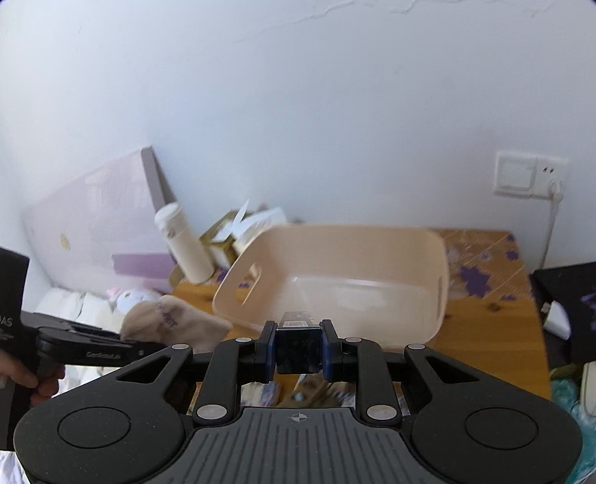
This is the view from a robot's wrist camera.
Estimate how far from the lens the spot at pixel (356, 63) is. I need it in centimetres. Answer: 41.8 centimetres.
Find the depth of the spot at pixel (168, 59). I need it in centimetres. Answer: 49.2 centimetres.
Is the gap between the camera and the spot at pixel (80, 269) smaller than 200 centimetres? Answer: Yep.
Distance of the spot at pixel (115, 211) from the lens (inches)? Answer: 29.9 inches.
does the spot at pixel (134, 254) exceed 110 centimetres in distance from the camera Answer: Nope.
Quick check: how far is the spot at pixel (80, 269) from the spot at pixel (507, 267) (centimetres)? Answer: 153.4 centimetres.
